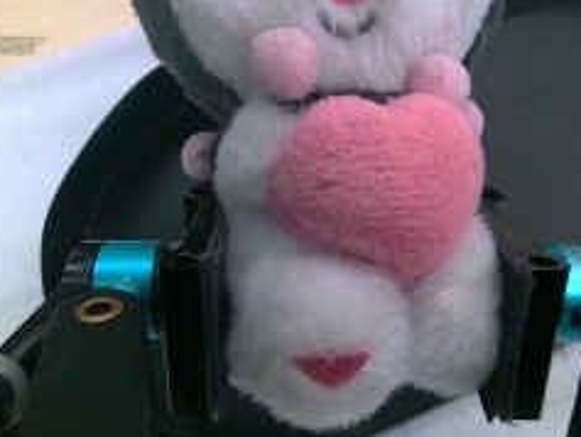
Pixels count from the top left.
> Give a pixel on the plush toy, and its distance along the optical axis in millimetres.
(332, 146), 57 millimetres
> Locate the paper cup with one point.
Not in frame
> From this vantage point, how far off is the spot at (511, 13)?
~240 millimetres
